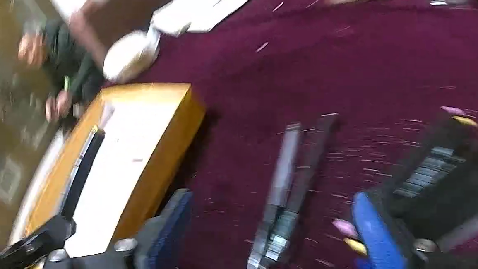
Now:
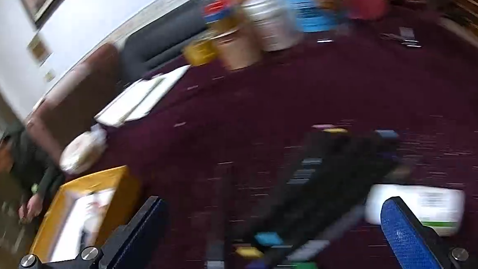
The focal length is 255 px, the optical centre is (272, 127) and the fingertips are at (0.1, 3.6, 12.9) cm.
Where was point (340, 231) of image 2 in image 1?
[455, 242]
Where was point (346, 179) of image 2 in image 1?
[475, 187]
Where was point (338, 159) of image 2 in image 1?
[467, 159]
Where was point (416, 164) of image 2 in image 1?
out of view
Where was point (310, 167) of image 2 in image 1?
[439, 158]
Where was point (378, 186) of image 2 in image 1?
out of view
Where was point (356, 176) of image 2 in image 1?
out of view
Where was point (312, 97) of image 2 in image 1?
[428, 66]
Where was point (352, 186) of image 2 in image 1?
out of view
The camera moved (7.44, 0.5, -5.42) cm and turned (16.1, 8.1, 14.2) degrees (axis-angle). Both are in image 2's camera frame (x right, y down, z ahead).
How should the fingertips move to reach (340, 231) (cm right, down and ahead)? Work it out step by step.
Same point in image 1: (455, 242)
Lens distortion: too large to triangulate
Depth ≈ 17.0 cm
Right of the camera ≈ 5.0 cm
Down from the camera ≈ 7.6 cm
From the fingertips = (right, down, depth) − fingertips = (5.0, 7.6, 17.0) − (0.1, 3.6, 12.9) = (4.9, 4.0, 4.1) cm
Is that point where the fingertips would close? no
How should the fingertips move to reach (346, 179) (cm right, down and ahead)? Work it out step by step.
Same point in image 1: (475, 187)
Lens distortion: too large to triangulate
Depth ≈ 19.4 cm
Right of the camera ≈ 5.9 cm
Down from the camera ≈ 4.2 cm
From the fingertips = (right, down, depth) − fingertips = (5.9, 4.2, 19.4) − (0.1, 3.6, 12.9) = (5.8, 0.6, 6.5) cm
Is that point where the fingertips would close? no
